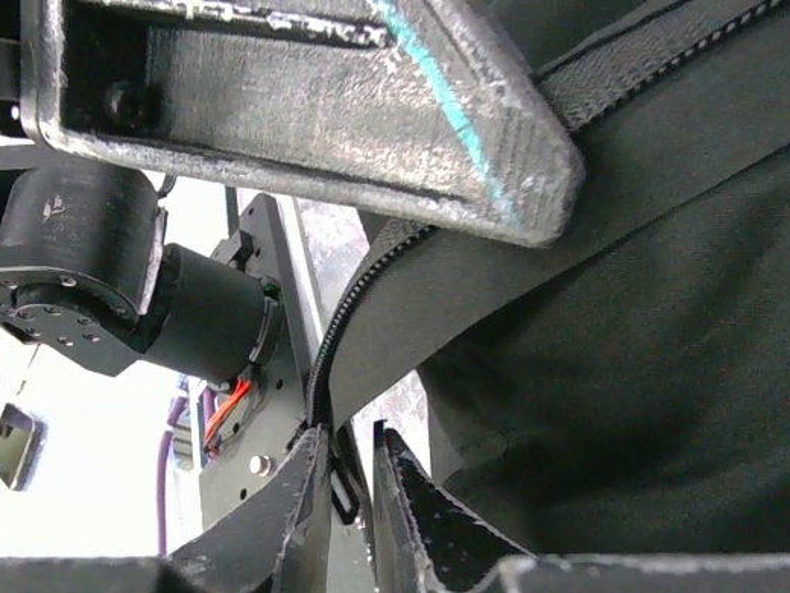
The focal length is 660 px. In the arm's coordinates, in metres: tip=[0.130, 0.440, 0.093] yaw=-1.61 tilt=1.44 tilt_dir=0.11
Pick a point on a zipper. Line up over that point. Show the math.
Zipper: pixel (654, 75)
Where the gripper would land: (535, 503)
Offset right in the picture ≈ 0.087 m
Offset up in the picture ≈ 0.021 m
Picture right, in the arm's axes = (cos(yaw), sin(yaw)) = (cos(-1.61), sin(-1.61)) = (-0.039, -0.999)
Picture up, in the arm's axes = (-sin(yaw), cos(yaw)) = (0.999, -0.039)
Move = offset right · picture right + offset up · picture up = 0.087 · (-0.039, -0.999) + 0.021 · (0.999, -0.039) = (0.018, -0.088) m
New position = tip + move = (0.130, 0.440) + (0.018, -0.088) = (0.148, 0.352) m
Length of the move = √(0.018² + (-0.088)²) = 0.090 m
Already lined up (within 0.02 m)? 0.090 ≥ 0.02, so no
